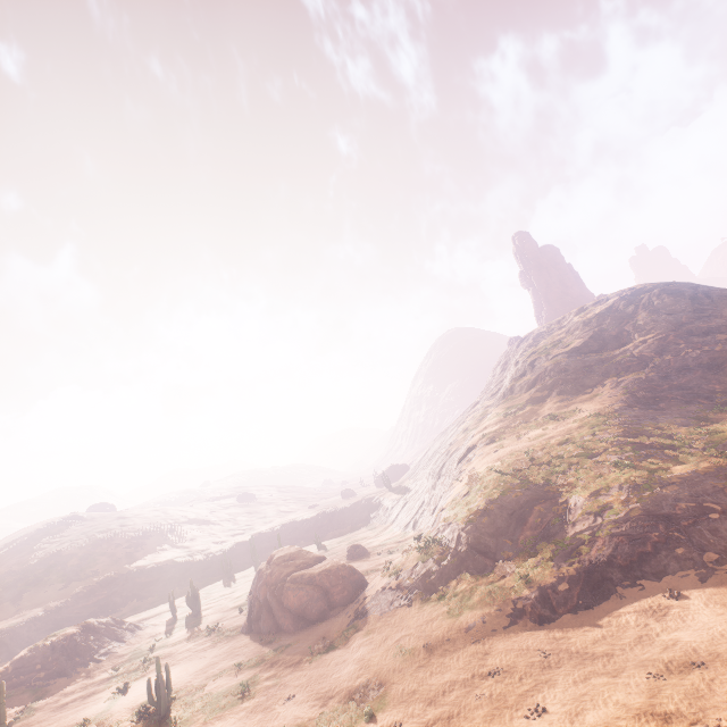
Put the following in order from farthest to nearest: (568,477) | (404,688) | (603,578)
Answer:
(568,477), (603,578), (404,688)

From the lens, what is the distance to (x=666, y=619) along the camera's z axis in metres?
15.2

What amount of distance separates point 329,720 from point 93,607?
59680 mm

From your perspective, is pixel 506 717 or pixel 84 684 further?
pixel 84 684

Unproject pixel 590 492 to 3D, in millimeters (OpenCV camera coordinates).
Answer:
(14622, 8319, 23453)

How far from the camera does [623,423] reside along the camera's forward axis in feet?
103

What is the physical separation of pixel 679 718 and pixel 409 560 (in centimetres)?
1647

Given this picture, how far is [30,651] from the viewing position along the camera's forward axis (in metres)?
33.8

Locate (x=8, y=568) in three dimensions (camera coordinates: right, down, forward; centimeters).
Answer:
(-6317, 3649, 6469)

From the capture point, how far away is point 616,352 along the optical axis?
46.3 meters

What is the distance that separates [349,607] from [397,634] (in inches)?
275

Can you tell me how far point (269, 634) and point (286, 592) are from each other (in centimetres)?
285

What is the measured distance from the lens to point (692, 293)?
4847 centimetres

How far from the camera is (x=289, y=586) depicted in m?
28.1

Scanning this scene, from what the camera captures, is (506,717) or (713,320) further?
(713,320)

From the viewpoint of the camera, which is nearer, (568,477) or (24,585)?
(568,477)

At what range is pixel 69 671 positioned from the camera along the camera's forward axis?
3178 cm

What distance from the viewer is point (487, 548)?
75.6ft

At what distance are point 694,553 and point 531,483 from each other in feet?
32.1

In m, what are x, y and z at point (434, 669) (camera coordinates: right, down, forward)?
(3.20, 13.82, 16.41)

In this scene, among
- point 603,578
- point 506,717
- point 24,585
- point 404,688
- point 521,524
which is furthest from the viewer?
point 24,585

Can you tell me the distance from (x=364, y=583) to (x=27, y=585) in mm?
66344

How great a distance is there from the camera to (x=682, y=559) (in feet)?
57.7
